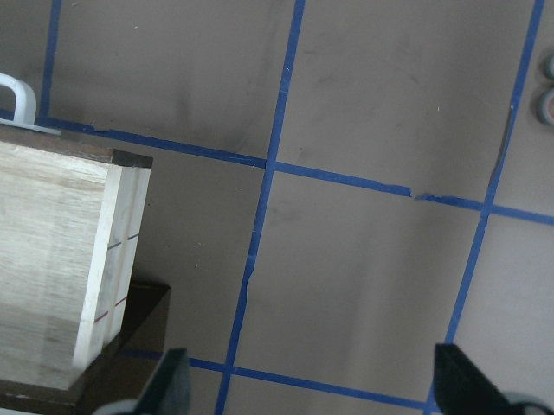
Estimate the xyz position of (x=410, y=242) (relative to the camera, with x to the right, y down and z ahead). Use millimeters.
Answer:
(144, 36, 436)

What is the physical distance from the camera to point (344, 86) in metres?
0.413

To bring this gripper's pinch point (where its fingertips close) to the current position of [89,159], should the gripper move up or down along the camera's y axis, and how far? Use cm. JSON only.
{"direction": "up", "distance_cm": 8.9}

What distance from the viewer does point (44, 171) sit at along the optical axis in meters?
0.309

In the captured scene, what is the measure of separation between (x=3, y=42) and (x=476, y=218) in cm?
52.7

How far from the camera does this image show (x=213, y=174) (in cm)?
42.7

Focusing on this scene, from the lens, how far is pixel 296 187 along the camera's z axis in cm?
42.8

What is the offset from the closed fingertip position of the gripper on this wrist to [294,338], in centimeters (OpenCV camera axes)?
(0.7, 8.8, 29.3)

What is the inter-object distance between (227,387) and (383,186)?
0.948 ft

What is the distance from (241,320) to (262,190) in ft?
0.486

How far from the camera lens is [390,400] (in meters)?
0.463

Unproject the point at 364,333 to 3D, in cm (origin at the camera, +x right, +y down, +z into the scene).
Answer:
(9.7, 14.0, 45.2)

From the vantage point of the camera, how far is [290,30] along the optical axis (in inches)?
15.94

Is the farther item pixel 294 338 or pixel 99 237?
pixel 294 338

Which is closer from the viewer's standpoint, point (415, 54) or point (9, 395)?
point (9, 395)

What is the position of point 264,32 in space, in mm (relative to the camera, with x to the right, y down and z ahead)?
(-14, -179, 405)

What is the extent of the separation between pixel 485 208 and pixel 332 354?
231mm

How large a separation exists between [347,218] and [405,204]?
6.3cm

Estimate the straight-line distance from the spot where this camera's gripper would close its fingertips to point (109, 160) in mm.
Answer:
170

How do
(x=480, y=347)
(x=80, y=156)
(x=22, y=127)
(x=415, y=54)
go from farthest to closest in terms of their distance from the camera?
(x=480, y=347) > (x=415, y=54) > (x=22, y=127) > (x=80, y=156)

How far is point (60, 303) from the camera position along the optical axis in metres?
0.318

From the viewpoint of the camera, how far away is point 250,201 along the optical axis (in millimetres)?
431

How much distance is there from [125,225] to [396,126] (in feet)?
0.928

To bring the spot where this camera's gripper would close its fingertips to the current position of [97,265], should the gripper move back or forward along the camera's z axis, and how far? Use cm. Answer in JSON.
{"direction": "forward", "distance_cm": 10.6}

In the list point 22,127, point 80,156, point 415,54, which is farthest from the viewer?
point 415,54

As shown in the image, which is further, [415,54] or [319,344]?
[319,344]

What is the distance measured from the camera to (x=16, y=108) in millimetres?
272
